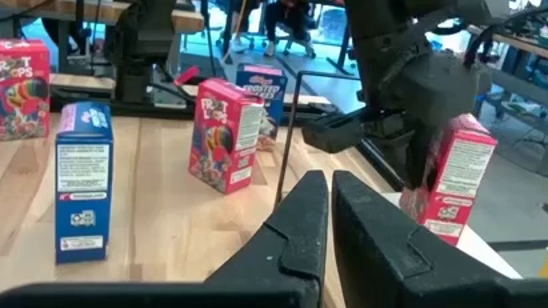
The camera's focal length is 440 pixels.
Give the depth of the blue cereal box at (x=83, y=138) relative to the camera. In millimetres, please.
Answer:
Approx. 337 mm
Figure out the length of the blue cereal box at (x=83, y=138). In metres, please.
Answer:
Approx. 0.14 m
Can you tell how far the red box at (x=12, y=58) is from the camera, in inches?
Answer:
Approx. 20 in
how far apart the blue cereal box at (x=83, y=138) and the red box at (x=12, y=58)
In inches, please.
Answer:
Approx. 11 in
